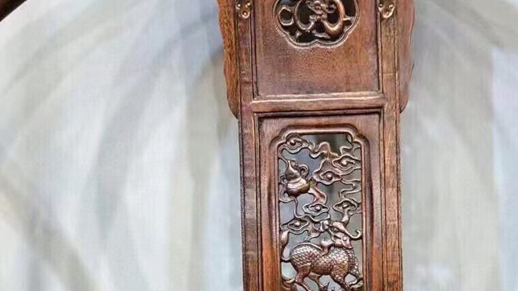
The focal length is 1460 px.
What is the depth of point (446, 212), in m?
1.695
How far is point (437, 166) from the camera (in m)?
1.682
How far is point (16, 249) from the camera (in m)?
1.707
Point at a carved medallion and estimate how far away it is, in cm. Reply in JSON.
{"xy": [321, 227], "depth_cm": 144.6}
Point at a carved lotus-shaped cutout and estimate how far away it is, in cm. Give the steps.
Position in the image: (316, 9)
Opposite edges: (276, 2), (356, 18)
Span in pixels = sqrt((356 - 276)^2 + (18 - 2)^2) = 82 px
Physical span: about 8.0 cm
Distance from the camera = focal length * physical span / span in pixels = 1460 * 8.0 / 82 = 142.4 cm
